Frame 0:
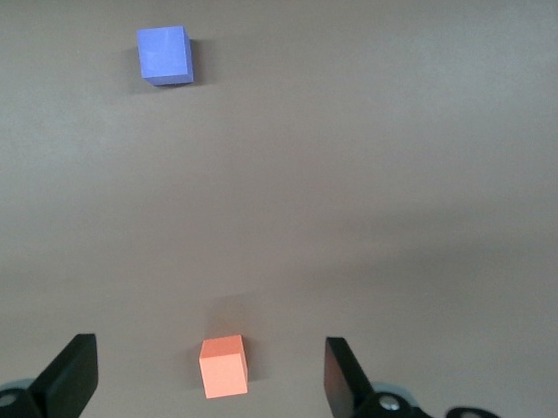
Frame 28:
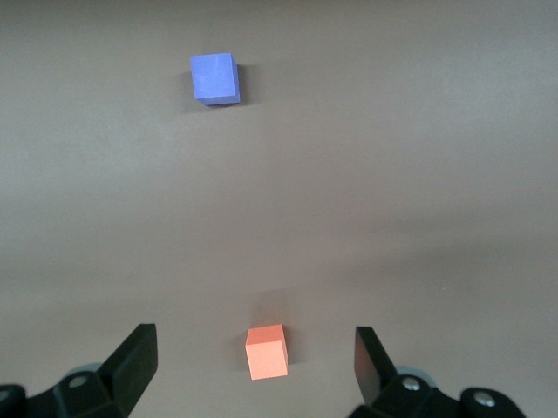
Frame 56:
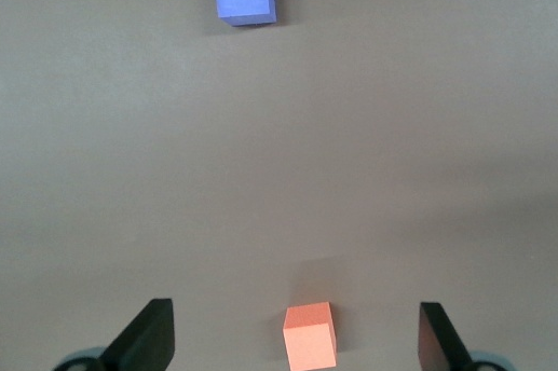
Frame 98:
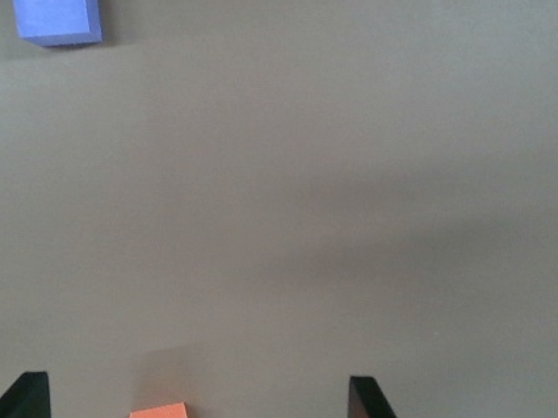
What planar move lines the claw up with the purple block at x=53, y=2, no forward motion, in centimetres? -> Left: 14.0 centimeters; up: 19.4 centimeters
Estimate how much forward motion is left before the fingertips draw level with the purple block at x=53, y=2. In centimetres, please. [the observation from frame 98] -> About 28.4 centimeters
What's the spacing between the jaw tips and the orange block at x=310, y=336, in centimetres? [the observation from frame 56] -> About 41.7 centimeters
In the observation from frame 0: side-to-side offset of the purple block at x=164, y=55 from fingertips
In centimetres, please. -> Left: 8.3 centimeters
